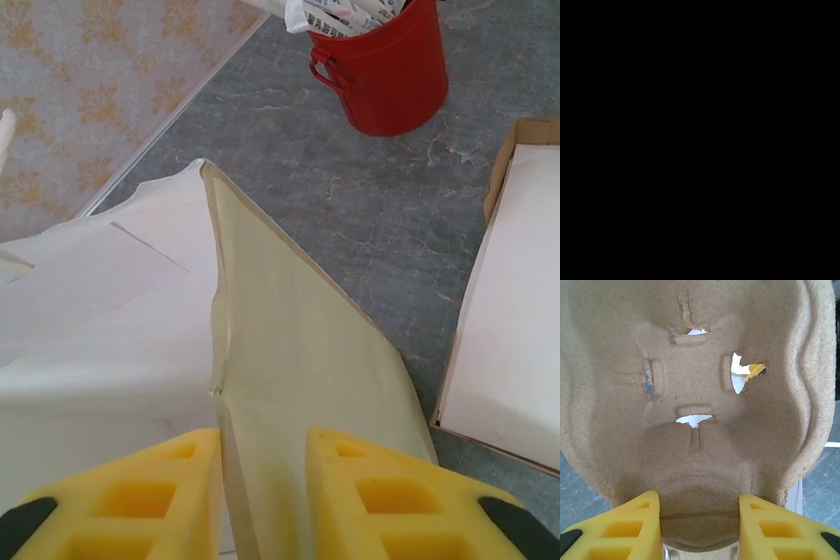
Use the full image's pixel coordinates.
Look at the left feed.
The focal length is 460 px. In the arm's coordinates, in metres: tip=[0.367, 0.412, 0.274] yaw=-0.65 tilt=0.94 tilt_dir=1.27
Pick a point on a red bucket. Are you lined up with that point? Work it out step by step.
Red bucket: at (385, 72)
Going straight down, the gripper lands at: (265, 447)
Gap right in the picture ≈ 0.017 m
Gap up in the picture ≈ 0.263 m
Picture right, in the arm's axes = (cos(yaw), sin(yaw)) = (cos(-0.65), sin(-0.65)) = (0.796, -0.605)
Picture up, in the arm's axes = (-sin(yaw), cos(yaw)) = (0.605, 0.796)
Move = gap right × picture right + gap up × picture up = 0.017 × (0.796, -0.605) + 0.263 × (0.605, 0.796) = (0.173, 0.199) m
Target = tip + move = (0.367, 0.412) + (0.173, 0.199) = (0.540, 0.611) m
Distance to move = √(0.173² + 0.199²) = 0.264 m
Lined up (within 0.02 m)? 0.264 ≥ 0.02, so no
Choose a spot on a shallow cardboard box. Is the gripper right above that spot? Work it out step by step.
Shallow cardboard box: at (557, 315)
Going straight down, the gripper lands at: (265, 447)
Gap right in the picture ≈ 0.090 m
Gap up in the picture ≈ 0.081 m
Picture right, in the arm's axes = (cos(yaw), sin(yaw)) = (cos(-0.65), sin(-0.65)) = (0.796, -0.605)
Picture up, in the arm's axes = (-sin(yaw), cos(yaw)) = (0.605, 0.796)
Move = gap right × picture right + gap up × picture up = 0.090 × (0.796, -0.605) + 0.081 × (0.605, 0.796) = (0.121, 0.010) m
Target = tip + move = (0.367, 0.412) + (0.121, 0.010) = (0.488, 0.422) m
Distance to move = √(0.121² + 0.010²) = 0.121 m
Lined up (within 0.02 m)? 0.121 ≥ 0.02, so no
